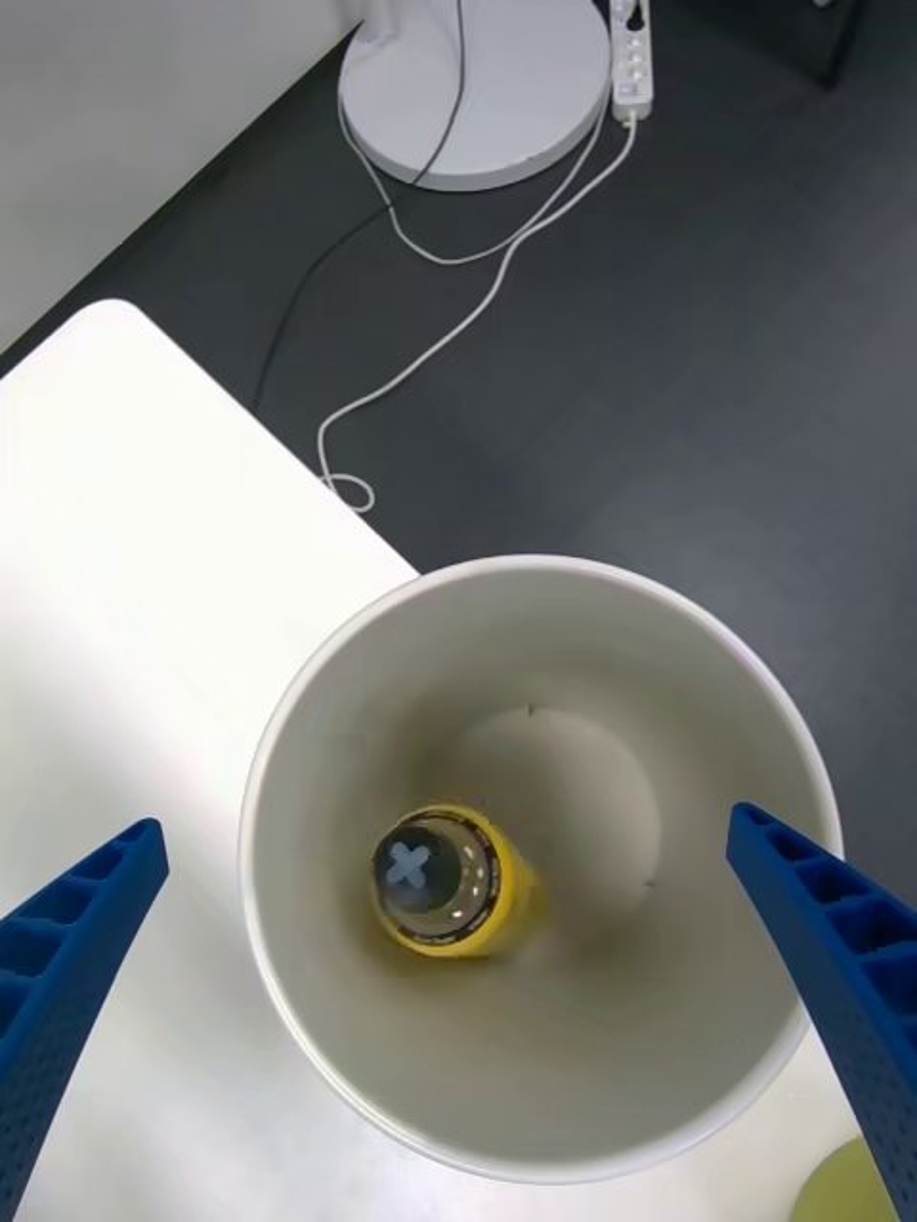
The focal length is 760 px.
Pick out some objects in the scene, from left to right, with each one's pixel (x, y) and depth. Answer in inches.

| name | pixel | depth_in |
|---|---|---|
| white round base | [537, 71] | 60.9 |
| white bucket | [604, 718] | 18.4 |
| white power strip | [631, 35] | 61.0 |

